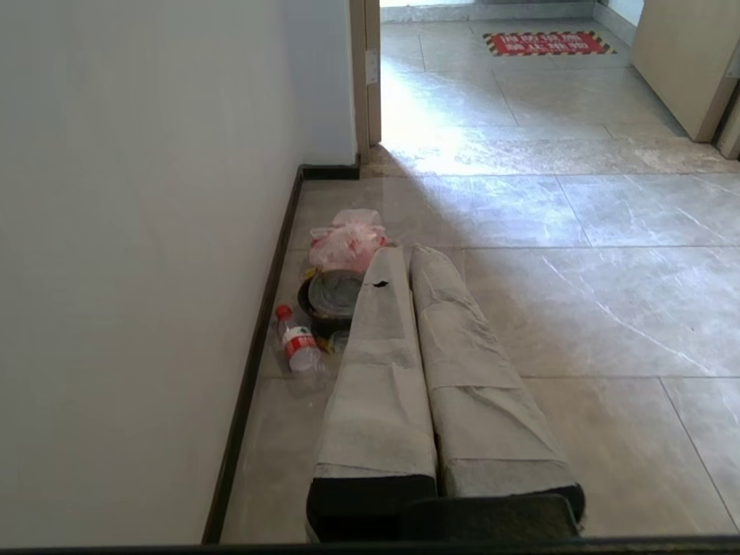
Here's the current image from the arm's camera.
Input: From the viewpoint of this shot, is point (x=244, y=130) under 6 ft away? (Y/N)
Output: Y.
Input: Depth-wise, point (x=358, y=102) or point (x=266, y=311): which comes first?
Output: Point (x=266, y=311).
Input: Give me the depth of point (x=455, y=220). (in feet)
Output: 4.4 ft.
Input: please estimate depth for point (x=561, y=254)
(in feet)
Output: 4.0 ft.
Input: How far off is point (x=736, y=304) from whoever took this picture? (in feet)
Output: 3.6 ft.
